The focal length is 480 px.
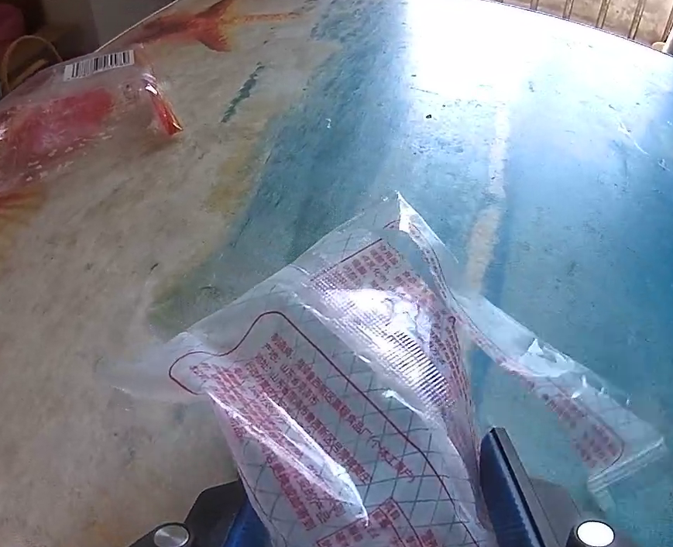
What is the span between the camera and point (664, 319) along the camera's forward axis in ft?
0.496

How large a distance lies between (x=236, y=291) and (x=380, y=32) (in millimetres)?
246

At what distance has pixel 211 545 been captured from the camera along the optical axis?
74 mm

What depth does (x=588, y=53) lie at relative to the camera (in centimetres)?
31.6

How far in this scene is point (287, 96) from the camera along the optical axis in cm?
25.3

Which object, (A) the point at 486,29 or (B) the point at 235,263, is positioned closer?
(B) the point at 235,263

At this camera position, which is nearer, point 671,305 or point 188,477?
point 188,477

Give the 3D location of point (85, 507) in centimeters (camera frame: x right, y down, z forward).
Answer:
(-7.7, 6.6, 11.6)

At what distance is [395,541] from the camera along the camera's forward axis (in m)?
0.088

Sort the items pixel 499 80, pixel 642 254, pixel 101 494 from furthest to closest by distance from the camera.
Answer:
1. pixel 499 80
2. pixel 642 254
3. pixel 101 494

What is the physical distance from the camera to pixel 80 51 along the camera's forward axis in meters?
0.952

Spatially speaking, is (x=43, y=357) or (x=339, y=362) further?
(x=43, y=357)

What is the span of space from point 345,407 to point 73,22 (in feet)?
3.921

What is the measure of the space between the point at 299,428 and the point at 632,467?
0.103 meters

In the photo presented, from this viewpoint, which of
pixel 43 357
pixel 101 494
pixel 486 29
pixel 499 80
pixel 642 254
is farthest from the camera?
pixel 486 29

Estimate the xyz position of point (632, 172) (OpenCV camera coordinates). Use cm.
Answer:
(15.1, -5.7, 21.0)

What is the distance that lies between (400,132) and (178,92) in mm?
140

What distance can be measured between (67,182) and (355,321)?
191 mm

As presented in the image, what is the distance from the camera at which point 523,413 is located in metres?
0.131

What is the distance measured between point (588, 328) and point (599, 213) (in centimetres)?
6.7

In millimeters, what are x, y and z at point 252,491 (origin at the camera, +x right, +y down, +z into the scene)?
(-18, 44, 90)

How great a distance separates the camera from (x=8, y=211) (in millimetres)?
207

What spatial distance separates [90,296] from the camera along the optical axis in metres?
0.167
